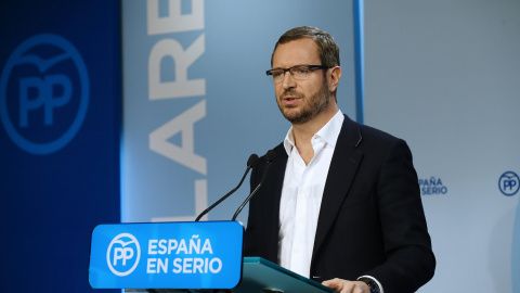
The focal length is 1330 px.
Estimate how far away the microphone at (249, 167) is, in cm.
434.0
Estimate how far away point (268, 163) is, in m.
4.383
